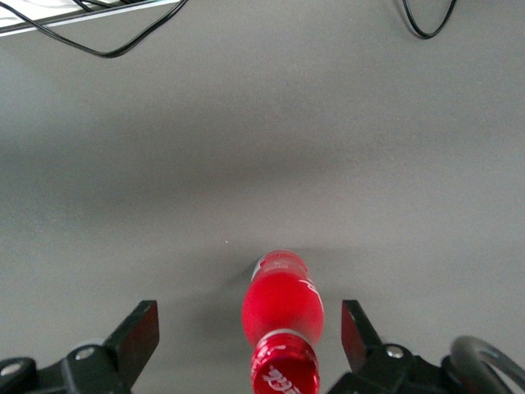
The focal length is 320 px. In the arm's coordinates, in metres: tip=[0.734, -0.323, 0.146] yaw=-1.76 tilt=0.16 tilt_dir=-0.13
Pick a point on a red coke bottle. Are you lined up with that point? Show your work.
Red coke bottle: pixel (283, 305)
Where the gripper would land: (252, 284)
Gap right in the picture ≈ 0.018 m
Gap up in the picture ≈ -0.006 m
Picture right, in the arm's axes = (cos(yaw), sin(yaw)) = (cos(-1.76), sin(-1.76)) = (-0.188, -0.982)
Picture up, in the arm's axes = (-sin(yaw), cos(yaw)) = (0.982, -0.188)
Move = gap right × picture right + gap up × picture up = 0.018 × (-0.188, -0.982) + (-0.006) × (0.982, -0.188) = (-0.009, -0.017) m
Target = tip + move = (0.734, -0.323) + (-0.009, -0.017) = (0.725, -0.340) m
Distance to move = √((-0.009)² + (-0.017)²) = 0.019 m
Lined up (within 0.02 m)? 0.019 < 0.02, so yes
